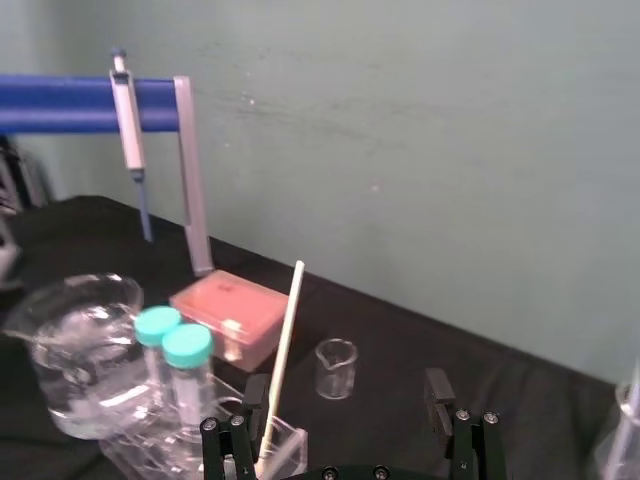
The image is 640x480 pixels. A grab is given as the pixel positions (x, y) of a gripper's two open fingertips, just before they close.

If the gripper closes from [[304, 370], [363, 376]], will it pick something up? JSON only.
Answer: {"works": true}

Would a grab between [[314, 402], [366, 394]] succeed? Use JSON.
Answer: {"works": false, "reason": "slips"}

